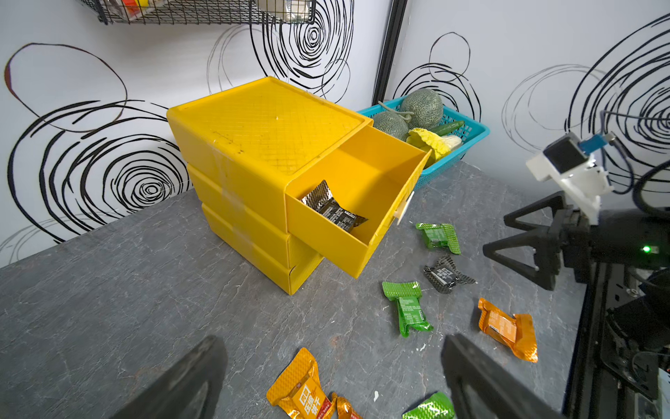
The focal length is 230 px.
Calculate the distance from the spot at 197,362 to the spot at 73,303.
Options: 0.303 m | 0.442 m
0.442 m
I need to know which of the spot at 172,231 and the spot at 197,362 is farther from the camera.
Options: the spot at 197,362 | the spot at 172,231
the spot at 172,231
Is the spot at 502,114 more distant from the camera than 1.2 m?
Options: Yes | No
No
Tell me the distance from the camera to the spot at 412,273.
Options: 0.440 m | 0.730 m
0.440 m
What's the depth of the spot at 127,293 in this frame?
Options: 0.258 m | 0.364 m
0.364 m
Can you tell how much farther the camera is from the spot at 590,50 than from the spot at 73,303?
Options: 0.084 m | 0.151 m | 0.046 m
0.151 m
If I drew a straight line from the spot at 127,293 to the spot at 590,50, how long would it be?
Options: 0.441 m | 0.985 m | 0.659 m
0.985 m
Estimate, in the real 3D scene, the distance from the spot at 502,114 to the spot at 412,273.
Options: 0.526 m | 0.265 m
0.526 m
